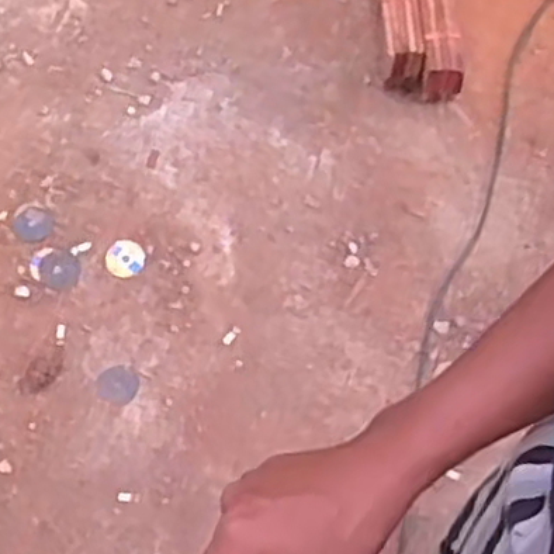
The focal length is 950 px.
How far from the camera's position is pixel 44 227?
64.33 inches

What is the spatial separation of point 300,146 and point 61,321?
1.748 ft

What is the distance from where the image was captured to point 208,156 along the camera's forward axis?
171.1 centimetres

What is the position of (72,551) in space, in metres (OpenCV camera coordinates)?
(-0.313, 0.420, 1.446)

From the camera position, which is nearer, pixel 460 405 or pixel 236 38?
pixel 460 405

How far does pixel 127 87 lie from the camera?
176.6 centimetres

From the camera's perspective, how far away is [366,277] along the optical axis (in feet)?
5.358

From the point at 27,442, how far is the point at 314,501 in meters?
1.086

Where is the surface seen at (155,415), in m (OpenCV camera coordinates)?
(-0.197, 0.223, 1.529)

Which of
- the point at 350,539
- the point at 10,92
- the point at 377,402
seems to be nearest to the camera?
the point at 350,539

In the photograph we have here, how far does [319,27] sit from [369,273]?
52.2cm

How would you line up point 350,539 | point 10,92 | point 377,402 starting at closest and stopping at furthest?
point 350,539 < point 377,402 < point 10,92

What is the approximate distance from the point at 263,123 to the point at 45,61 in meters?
0.427

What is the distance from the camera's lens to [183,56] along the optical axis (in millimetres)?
1797

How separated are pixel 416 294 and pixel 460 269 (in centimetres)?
9.1

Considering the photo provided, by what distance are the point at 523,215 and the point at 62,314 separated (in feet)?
2.681

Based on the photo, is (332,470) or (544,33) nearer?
(332,470)

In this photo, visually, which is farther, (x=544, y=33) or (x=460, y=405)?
(x=544, y=33)

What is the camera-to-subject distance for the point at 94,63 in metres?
1.787

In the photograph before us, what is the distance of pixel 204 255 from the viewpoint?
1.634 metres

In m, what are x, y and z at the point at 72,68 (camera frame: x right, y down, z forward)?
(-0.385, -0.392, 1.777)

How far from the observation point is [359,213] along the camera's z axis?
1688mm

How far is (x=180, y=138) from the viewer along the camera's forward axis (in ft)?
5.637
